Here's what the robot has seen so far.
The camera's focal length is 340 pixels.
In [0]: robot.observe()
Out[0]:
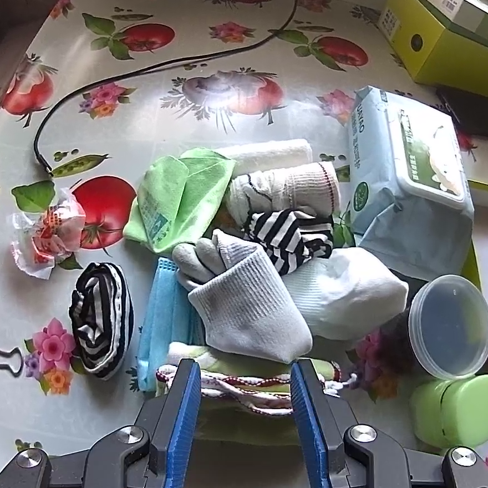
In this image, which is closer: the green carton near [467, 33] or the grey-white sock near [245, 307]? the grey-white sock
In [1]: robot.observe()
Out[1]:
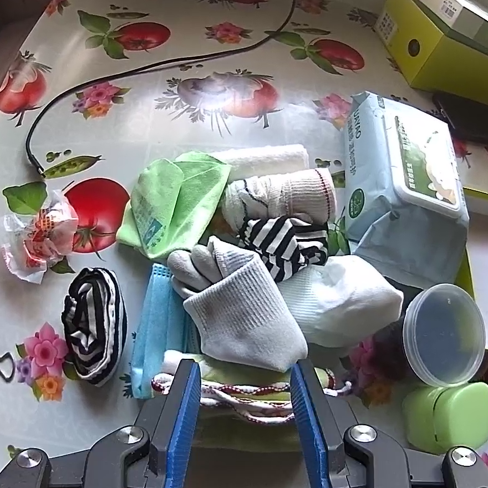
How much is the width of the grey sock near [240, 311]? 5.1 centimetres
